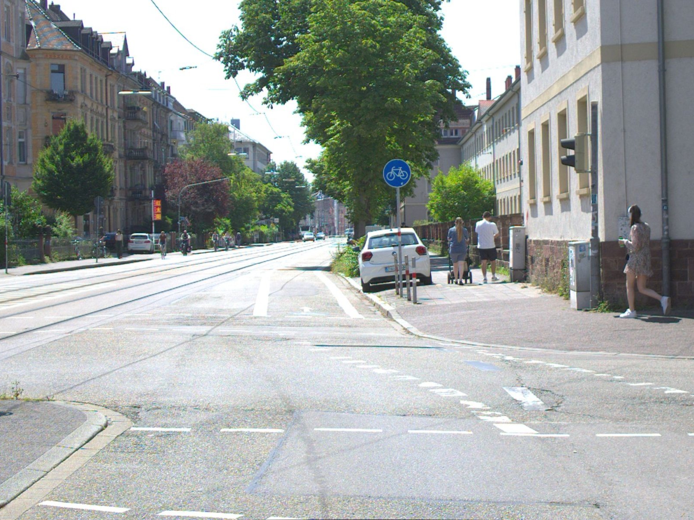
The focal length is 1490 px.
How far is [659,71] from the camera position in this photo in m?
22.9

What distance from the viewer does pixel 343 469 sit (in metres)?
9.51

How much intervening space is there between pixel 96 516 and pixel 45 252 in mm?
65774

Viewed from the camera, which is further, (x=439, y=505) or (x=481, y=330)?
(x=481, y=330)

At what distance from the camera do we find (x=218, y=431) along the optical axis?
445 inches

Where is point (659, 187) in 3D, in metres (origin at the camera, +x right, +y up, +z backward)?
(4.84, 1.11, -22.96)

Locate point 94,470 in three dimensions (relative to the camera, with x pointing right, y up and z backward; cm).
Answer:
(-161, -134, -951)

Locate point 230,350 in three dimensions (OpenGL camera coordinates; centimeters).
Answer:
(-146, -114, -1875)

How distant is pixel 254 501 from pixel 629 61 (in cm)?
1593

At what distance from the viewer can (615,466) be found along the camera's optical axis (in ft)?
32.4

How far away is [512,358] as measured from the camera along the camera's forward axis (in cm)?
1800

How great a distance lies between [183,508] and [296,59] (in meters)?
53.6

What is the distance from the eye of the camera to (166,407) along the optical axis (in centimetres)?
1246

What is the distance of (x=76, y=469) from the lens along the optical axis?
9.49 metres

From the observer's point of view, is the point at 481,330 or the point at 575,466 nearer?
the point at 575,466

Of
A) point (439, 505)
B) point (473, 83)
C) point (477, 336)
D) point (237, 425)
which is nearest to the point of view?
point (439, 505)

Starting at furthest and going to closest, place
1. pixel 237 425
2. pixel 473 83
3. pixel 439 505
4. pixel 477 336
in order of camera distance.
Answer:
pixel 473 83, pixel 477 336, pixel 237 425, pixel 439 505

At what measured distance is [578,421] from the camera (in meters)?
12.1

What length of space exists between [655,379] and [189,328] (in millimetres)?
9610

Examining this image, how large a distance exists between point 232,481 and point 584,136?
1863 centimetres

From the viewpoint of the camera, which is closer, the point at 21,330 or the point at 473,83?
the point at 21,330

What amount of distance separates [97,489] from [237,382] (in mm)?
5604

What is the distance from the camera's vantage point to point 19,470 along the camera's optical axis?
9.27 m
